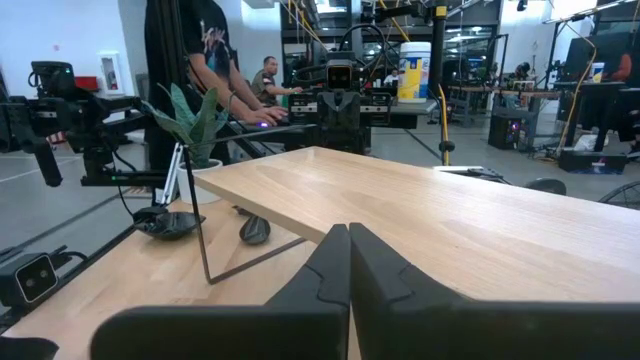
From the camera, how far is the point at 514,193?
0.293 meters

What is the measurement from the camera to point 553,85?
390.5 centimetres

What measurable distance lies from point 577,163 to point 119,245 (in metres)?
4.450

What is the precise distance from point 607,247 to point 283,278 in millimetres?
326

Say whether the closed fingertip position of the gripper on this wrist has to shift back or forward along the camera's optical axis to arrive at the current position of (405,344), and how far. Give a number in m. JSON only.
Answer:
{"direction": "back", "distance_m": 0.053}

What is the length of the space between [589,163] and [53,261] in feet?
15.042

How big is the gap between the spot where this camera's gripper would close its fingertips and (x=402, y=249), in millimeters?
105

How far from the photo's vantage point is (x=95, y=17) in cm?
394.0

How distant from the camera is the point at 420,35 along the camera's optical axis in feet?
4.264

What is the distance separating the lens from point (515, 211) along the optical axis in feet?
0.830

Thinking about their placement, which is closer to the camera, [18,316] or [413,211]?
[413,211]

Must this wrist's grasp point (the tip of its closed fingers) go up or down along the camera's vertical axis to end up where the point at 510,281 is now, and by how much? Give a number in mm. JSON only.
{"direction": "down", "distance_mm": 33}

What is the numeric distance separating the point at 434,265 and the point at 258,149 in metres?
0.631

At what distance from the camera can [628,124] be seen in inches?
146.43

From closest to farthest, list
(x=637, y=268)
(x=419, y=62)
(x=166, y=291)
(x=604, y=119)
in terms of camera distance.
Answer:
(x=637, y=268)
(x=166, y=291)
(x=419, y=62)
(x=604, y=119)

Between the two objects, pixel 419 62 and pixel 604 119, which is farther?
pixel 604 119

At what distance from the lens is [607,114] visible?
3526 mm

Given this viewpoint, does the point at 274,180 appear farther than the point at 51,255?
No

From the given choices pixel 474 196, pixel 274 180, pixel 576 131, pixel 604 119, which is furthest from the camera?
pixel 576 131

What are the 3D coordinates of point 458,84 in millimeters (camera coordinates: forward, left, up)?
(5097, -2218, 1545)

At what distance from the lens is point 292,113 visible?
637 millimetres

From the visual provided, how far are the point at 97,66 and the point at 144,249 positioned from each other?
181.43 inches

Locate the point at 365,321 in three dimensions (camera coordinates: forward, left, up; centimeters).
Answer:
(8.0, -1.2, -3.4)

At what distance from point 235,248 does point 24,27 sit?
4.541m

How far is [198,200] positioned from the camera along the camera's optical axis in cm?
66.9

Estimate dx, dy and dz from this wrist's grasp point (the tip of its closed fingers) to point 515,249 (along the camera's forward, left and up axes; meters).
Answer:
(0.090, -0.111, -0.023)

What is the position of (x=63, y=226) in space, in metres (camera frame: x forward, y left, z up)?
(2.396, 1.888, -0.326)
